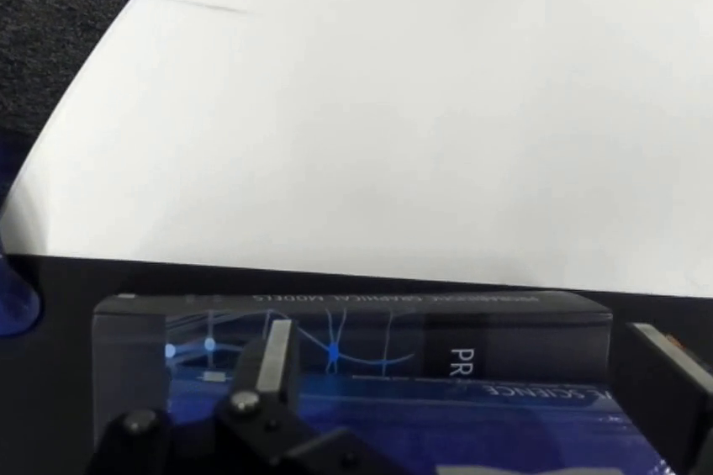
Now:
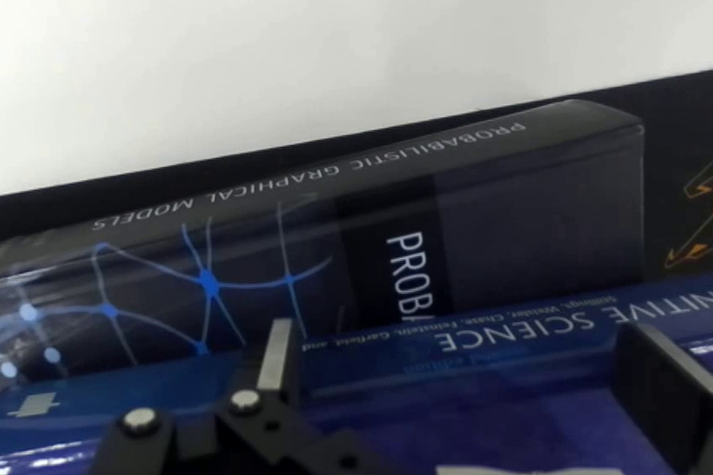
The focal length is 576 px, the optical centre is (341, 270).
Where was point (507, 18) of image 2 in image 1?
[529, 231]
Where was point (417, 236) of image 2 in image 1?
[470, 352]
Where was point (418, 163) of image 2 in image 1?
[475, 305]
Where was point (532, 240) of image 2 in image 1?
[538, 371]
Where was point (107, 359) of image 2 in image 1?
hidden
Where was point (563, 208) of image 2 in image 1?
[560, 354]
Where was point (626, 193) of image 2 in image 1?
[598, 354]
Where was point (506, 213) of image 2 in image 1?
[526, 349]
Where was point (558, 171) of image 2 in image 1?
[560, 330]
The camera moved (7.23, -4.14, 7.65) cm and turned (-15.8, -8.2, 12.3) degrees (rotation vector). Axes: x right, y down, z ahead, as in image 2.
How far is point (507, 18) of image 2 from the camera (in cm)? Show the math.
Same point in image 1: (529, 231)
Lens distortion: small
Without the rotation = (529, 231) rotated by (15.8, 8.2, -12.3) degrees = (610, 2)
Shift in x = 610 - 507 = 103 px
Pixels from centre = 610 - 341 = 269 px
Depth = (focal length × move right - pixels from centre × move ahead) / shift = (576 × 7.23 - 269 × 7.65) / 103 = (4164.48 - 2057.85) / 103 = 2106.63 / 103 = 20.5 cm
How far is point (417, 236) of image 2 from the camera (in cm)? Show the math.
Same point in image 1: (470, 352)
Lens distortion: small
Without the rotation = (470, 352) rotated by (15.8, 8.2, -12.3) degrees = (559, 153)
Shift in x = 559 - 417 = 142 px
Pixels from centre = 559 - 341 = 218 px
Depth = (focal length × move right - pixels from centre × move ahead) / shift = (576 × 7.23 - 218 × 7.65) / 142 = (4164.48 - 1667.7) / 142 = 2496.78 / 142 = 17.6 cm
